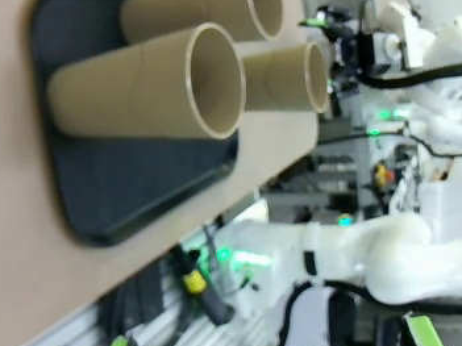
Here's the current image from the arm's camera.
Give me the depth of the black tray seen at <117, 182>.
Approximately 48.5 centimetres.

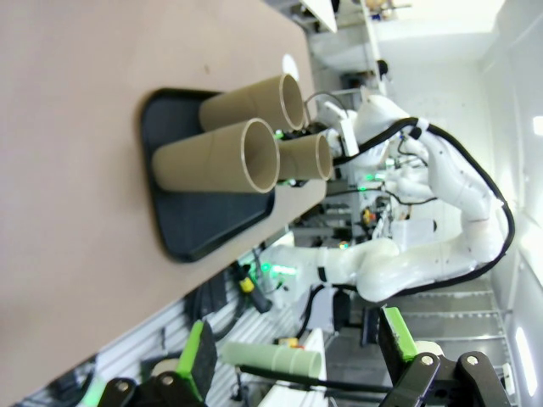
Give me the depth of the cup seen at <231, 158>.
Approximately 32.3 centimetres.

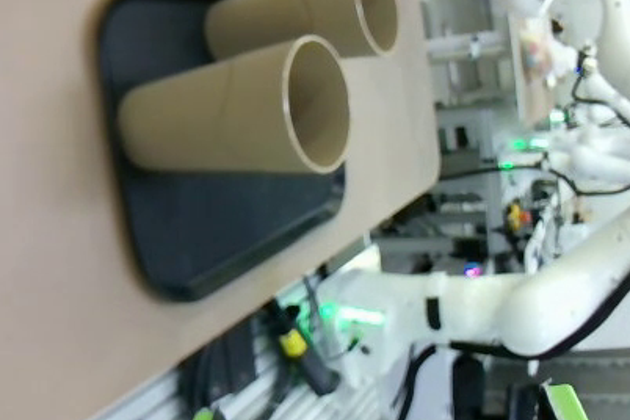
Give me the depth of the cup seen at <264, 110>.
Approximately 32.3 centimetres.

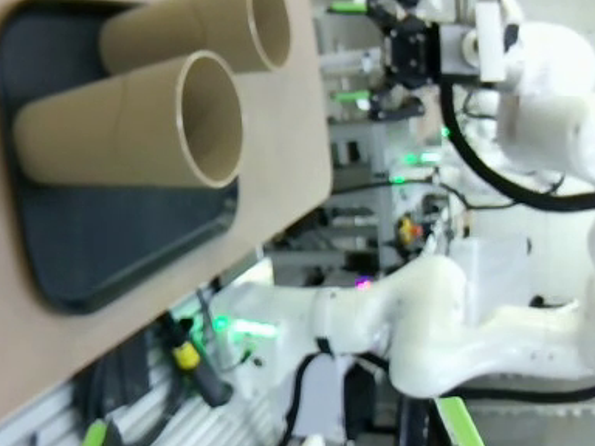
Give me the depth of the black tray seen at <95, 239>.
Approximately 48.4 centimetres.

